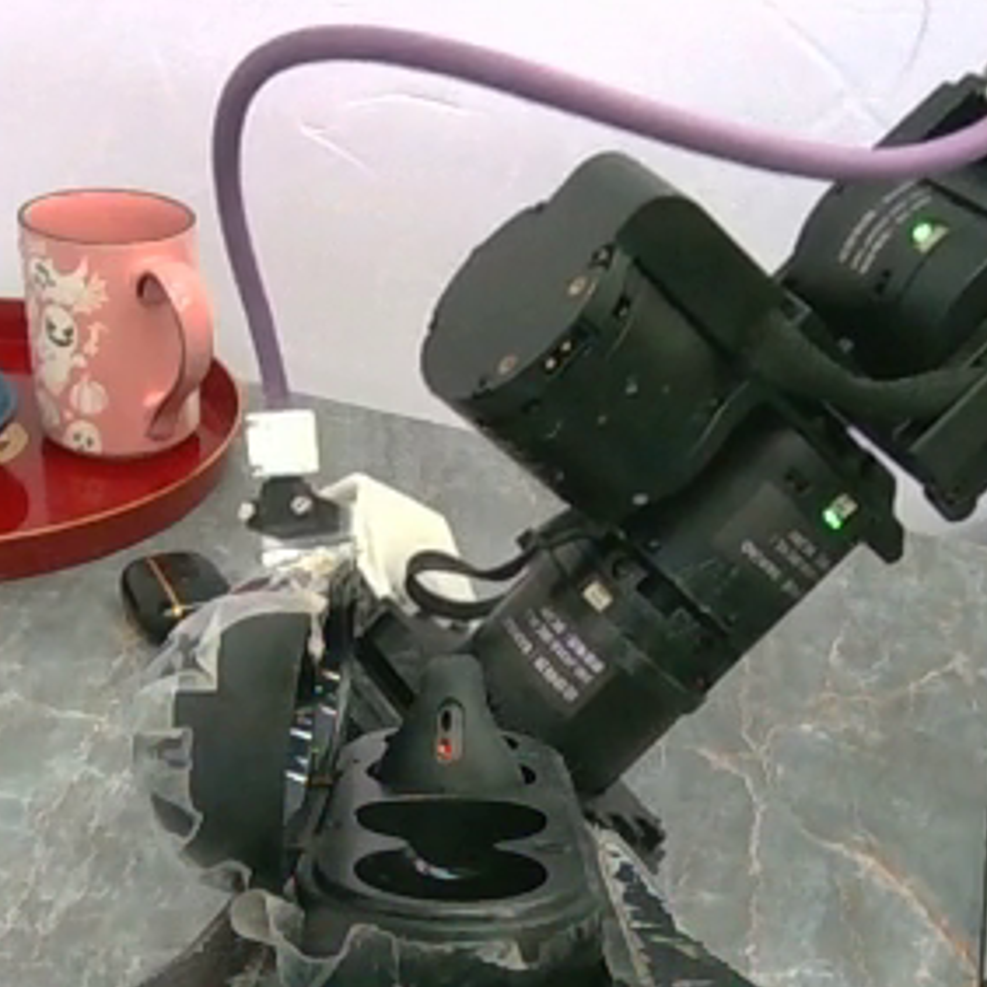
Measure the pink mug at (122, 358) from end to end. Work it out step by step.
Actual size ≈ 13.9 cm
Edges: (108, 190), (131, 455)
Size in pixels = √((131 − 108)² + (455 − 190)²) = 266 px
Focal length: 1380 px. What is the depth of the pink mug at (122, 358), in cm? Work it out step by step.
Distance = focal length × actual size / size in pixels = 1380 × 13.9 / 266 = 72.1 cm
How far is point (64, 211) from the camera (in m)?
0.702
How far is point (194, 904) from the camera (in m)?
0.473
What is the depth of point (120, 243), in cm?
70.2
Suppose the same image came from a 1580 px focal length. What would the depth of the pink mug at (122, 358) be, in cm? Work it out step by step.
Distance = focal length × actual size / size in pixels = 1580 × 13.9 / 266 = 82.6 cm
